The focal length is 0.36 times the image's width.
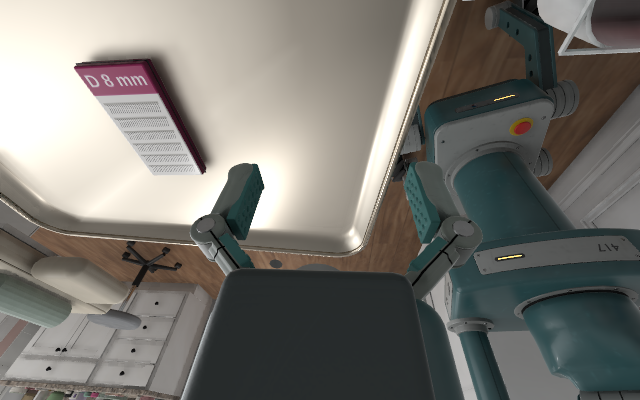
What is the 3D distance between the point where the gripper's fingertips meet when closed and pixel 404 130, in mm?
121

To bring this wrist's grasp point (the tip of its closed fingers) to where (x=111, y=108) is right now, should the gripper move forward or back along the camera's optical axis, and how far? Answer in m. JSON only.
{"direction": "forward", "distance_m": 0.100}

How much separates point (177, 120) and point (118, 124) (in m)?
0.056

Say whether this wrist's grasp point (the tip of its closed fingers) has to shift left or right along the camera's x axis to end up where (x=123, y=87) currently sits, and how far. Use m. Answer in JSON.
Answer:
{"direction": "left", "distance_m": 0.169}

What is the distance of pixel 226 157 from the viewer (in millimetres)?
271

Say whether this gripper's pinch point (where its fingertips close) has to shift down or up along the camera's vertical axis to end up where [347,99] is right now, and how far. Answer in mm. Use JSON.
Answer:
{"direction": "up", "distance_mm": 75}

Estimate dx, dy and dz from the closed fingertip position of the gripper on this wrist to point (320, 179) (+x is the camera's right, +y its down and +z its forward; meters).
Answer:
(-0.005, -0.011, 0.167)

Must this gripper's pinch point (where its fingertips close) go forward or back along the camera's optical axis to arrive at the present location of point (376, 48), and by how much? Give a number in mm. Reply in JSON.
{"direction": "forward", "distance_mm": 66}

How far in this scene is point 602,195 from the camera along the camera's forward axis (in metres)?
1.072

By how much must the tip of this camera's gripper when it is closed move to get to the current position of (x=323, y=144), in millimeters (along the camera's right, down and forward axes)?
(-2, -44, 132)

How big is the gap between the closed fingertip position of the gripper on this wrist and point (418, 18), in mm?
134

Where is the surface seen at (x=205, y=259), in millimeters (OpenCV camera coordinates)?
(-995, 517, 2149)

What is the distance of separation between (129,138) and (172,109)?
6.1 cm

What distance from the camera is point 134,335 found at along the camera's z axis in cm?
214.8

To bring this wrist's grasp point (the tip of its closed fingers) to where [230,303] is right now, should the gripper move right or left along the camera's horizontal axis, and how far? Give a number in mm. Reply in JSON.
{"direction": "left", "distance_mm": 20}

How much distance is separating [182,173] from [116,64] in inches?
4.37

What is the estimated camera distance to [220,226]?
9.1 centimetres

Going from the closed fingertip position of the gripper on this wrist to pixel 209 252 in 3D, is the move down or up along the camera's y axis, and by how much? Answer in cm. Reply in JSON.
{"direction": "down", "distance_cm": 3.2}

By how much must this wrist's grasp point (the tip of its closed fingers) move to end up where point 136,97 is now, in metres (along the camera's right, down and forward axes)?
(-0.162, -0.075, 0.091)

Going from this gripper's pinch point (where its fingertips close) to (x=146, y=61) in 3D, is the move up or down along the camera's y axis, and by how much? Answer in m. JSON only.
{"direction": "up", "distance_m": 0.096}
